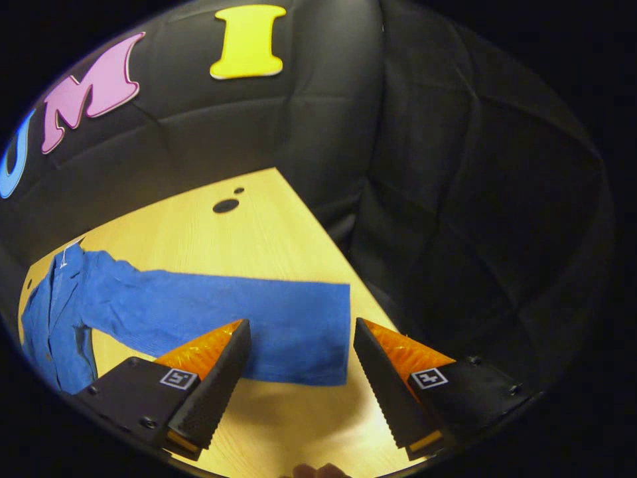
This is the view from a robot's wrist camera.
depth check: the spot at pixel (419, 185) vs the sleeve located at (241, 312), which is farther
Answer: The spot at pixel (419, 185)
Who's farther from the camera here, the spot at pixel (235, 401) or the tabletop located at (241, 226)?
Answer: The tabletop located at (241, 226)
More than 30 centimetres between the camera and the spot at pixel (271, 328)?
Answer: No
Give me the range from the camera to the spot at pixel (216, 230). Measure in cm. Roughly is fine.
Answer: 34 centimetres
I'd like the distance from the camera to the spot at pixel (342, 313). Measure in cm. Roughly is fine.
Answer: 21 centimetres
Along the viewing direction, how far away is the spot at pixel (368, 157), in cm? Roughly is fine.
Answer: 64 centimetres
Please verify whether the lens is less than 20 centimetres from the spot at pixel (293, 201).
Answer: No
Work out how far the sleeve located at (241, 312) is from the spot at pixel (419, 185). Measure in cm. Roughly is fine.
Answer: 52 centimetres
